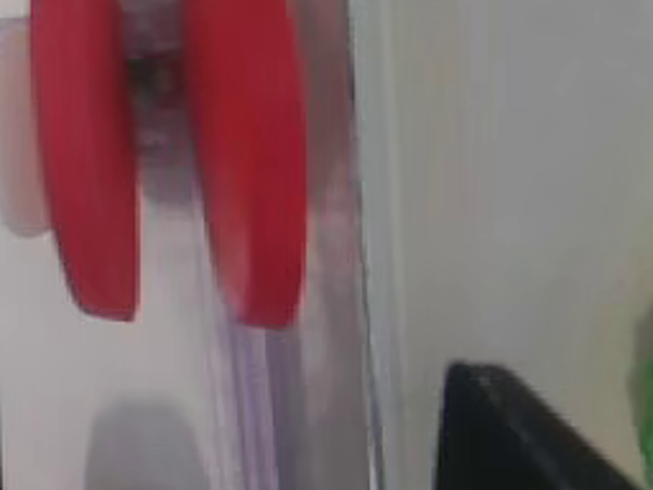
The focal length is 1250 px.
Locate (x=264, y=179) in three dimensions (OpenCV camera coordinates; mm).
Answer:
(-10, -10, 197)

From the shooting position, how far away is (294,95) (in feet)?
0.640

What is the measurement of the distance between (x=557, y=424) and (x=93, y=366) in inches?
8.06

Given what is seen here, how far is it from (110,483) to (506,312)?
10.3cm

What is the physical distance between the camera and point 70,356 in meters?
0.294

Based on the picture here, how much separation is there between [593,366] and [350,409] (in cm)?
5.7

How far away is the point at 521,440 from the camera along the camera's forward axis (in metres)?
0.103

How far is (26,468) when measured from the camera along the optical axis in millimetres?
302

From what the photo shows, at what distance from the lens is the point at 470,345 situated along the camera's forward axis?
0.986ft

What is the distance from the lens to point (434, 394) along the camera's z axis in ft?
0.998

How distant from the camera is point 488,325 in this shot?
0.981 feet

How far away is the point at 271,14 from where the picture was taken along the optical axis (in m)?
0.196

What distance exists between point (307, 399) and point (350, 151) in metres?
0.061

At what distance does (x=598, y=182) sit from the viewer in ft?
0.949

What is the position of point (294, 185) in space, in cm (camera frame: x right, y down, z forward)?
(-0.5, -0.9, 19.9)

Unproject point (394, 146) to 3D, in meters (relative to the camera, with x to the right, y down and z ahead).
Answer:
(0.015, -0.022, 0.284)

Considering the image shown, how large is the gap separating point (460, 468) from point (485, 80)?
0.179m
